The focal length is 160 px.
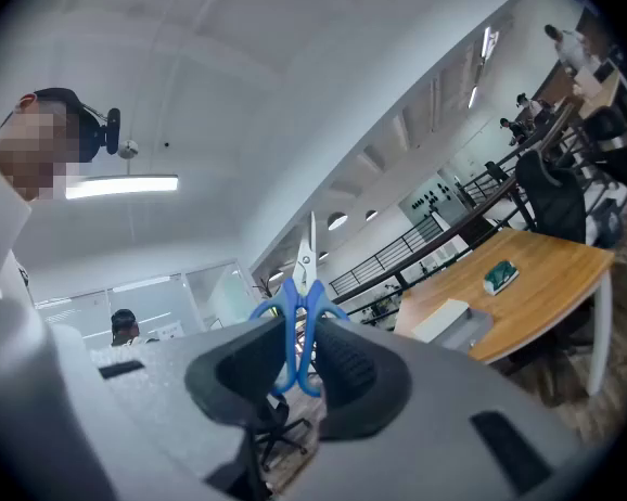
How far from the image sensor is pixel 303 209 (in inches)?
82.30

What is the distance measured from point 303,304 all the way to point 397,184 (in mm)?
7180

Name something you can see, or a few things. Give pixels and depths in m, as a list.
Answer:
- scissors (298,287): 0.119 m

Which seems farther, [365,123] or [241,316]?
[241,316]

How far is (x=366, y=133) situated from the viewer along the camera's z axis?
139.0 cm

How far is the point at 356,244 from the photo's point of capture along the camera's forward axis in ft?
24.470

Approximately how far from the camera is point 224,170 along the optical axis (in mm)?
2424

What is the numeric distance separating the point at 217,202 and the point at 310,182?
2.167 meters

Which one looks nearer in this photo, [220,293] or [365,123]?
[365,123]

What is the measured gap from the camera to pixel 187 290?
1.894 meters

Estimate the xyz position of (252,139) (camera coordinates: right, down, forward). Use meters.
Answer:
(-1.018, -1.864, 2.276)

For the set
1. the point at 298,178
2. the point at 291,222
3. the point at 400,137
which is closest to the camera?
the point at 298,178

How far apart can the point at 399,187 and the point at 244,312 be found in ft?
21.997

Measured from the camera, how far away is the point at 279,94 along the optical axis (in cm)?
182.0

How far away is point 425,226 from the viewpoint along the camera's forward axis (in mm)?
6030

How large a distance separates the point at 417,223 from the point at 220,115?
7.335 metres

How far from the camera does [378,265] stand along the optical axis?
7012mm

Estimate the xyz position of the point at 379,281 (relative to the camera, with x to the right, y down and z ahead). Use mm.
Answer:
(691, 331, 1666)
